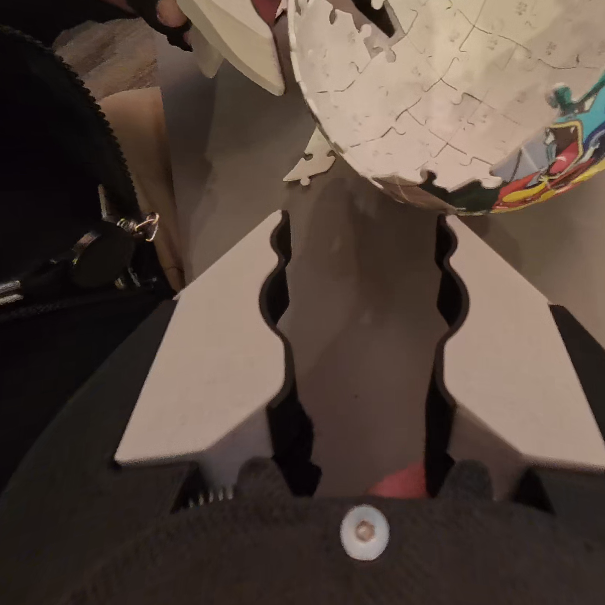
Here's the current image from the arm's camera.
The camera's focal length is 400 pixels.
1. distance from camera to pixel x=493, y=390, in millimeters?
Roughly 70 millimeters
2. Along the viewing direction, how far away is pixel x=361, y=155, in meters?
Roughly 0.158 meters
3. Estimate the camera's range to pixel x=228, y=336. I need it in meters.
Roughly 0.088 meters
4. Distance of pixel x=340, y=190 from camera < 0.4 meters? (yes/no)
Yes
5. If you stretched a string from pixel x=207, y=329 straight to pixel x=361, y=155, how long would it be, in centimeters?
Roughly 10.4 centimeters
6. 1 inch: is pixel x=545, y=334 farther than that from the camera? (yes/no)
Yes
